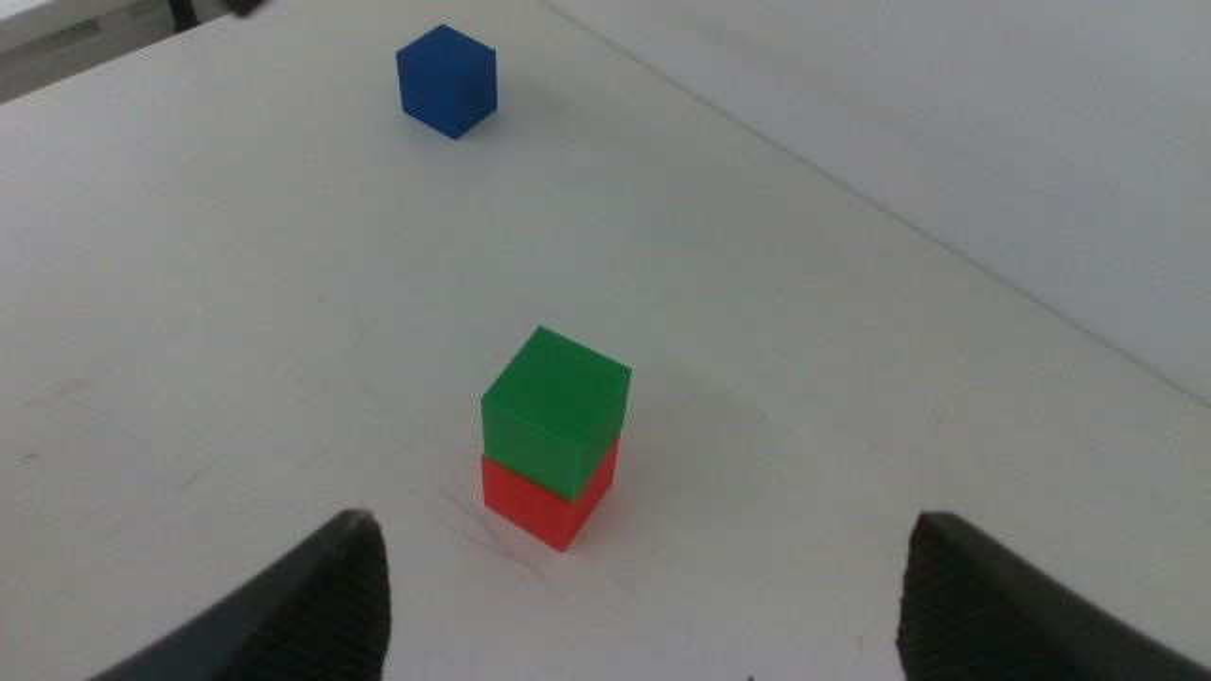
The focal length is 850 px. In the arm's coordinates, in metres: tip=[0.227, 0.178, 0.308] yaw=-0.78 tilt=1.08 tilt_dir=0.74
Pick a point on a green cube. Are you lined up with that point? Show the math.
Green cube: pixel (553, 411)
Spot straight below the gripper: below the picture
Gap right in the picture ≈ -0.012 m
Gap up in the picture ≈ 0.171 m
Picture right, in the arm's axes = (cos(yaw), sin(yaw)) = (cos(-0.78), sin(-0.78)) = (0.711, -0.703)
Picture up, in the arm's axes = (-sin(yaw), cos(yaw)) = (0.703, 0.711)
Move = gap right × picture right + gap up × picture up = -0.012 × (0.711, -0.703) + 0.171 × (0.703, 0.711) = (0.112, 0.130) m
Target = tip + move = (0.227, 0.178) + (0.112, 0.130) = (0.339, 0.308) m
Length of the move = √(0.112² + 0.130²) = 0.172 m
Lined up (within 0.02 m)? 0.172 ≥ 0.02, so no
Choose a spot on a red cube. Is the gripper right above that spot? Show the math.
Red cube: pixel (545, 500)
Spot straight below the gripper: below the picture
Gap right in the picture ≈ -0.013 m
Gap up in the picture ≈ 0.159 m
Picture right, in the arm's axes = (cos(yaw), sin(yaw)) = (cos(-0.78), sin(-0.78)) = (0.711, -0.703)
Picture up, in the arm's axes = (-sin(yaw), cos(yaw)) = (0.703, 0.711)
Move = gap right × picture right + gap up × picture up = -0.013 × (0.711, -0.703) + 0.159 × (0.703, 0.711) = (0.103, 0.122) m
Target = tip + move = (0.227, 0.178) + (0.103, 0.122) = (0.330, 0.300) m
Length of the move = √(0.103² + 0.122²) = 0.160 m
Lined up (within 0.02 m)? 0.160 ≥ 0.02, so no
